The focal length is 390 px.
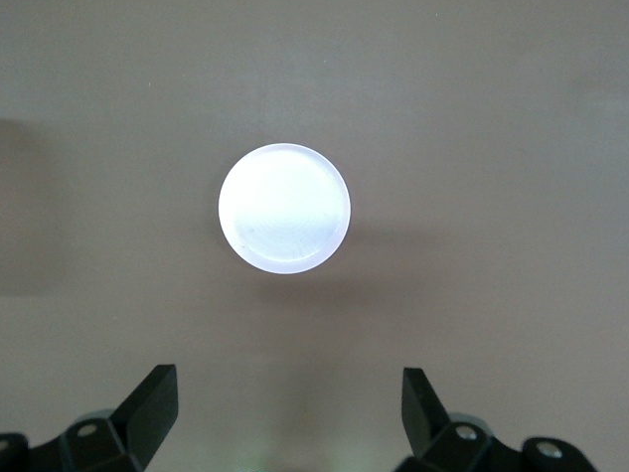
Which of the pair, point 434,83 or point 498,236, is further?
point 498,236

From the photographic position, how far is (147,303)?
0.583 m

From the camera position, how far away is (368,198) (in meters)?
0.555

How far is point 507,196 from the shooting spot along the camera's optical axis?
0.556 meters

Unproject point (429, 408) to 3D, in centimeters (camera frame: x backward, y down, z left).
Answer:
(-11.7, 5.3, -3.5)

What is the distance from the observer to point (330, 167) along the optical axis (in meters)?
0.533

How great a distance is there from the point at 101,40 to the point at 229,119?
195 mm

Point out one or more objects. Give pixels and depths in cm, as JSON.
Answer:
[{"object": "pink plate", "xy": [283, 207], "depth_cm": 55.0}]

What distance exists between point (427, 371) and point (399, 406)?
0.249ft

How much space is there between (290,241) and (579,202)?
16.94 inches

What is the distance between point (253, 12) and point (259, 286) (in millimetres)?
379

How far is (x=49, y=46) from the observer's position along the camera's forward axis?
0.513m

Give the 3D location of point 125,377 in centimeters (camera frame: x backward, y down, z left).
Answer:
(-60.6, 22.3, 29.9)

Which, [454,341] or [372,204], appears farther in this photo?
[454,341]

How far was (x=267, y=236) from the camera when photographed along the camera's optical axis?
1.835ft

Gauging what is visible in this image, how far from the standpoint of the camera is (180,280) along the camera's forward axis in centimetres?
57.6

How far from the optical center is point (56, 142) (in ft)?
1.759

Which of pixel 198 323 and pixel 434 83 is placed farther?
pixel 198 323
